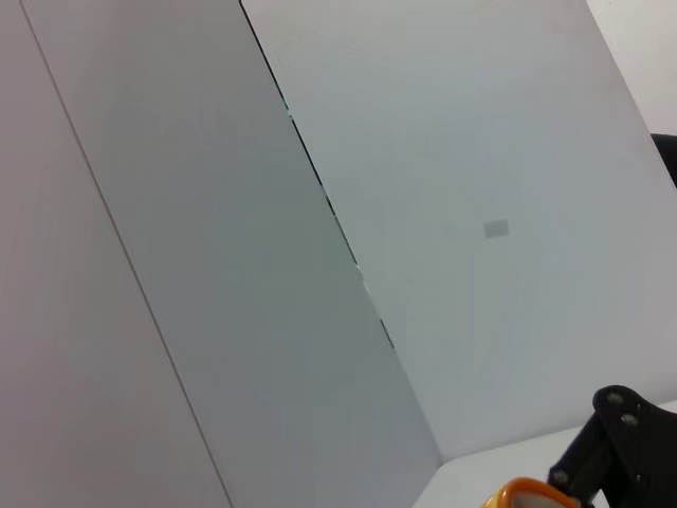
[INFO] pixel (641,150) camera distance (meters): 0.77
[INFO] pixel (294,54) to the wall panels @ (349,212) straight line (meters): 0.24
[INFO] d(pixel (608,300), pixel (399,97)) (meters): 0.38
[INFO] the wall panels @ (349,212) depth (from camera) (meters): 0.94
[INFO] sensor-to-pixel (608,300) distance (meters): 0.81
